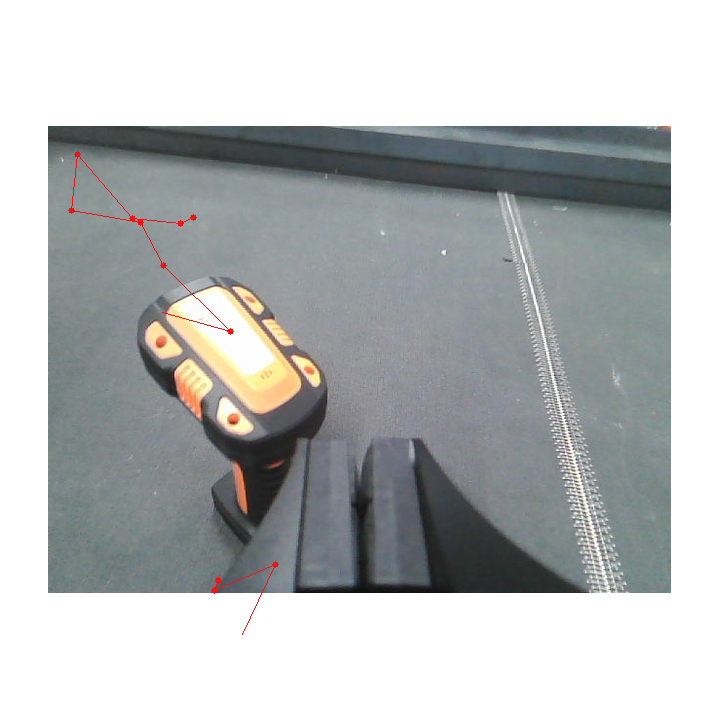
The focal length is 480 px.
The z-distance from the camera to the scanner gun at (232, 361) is 247 millimetres.
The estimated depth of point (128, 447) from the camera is 408 millimetres.
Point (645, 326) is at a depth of 572 millimetres.
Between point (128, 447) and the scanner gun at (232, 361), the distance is 219 millimetres.
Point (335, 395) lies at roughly 467 millimetres from the camera.
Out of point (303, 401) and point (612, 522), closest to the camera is point (303, 401).
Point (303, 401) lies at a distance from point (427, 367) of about 271 millimetres.
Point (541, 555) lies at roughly 364 millimetres from the camera.
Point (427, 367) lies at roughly 502 millimetres from the camera.
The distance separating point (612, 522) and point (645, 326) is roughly 281 millimetres.
